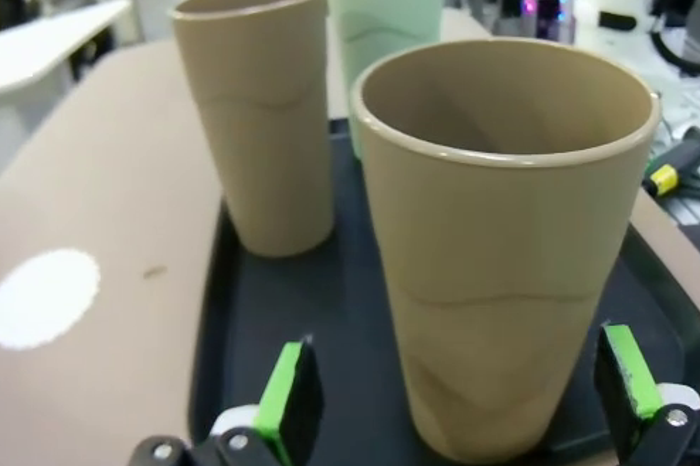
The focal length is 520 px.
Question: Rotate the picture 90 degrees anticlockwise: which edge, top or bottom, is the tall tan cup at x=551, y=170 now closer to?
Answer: top

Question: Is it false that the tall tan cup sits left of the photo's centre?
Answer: yes

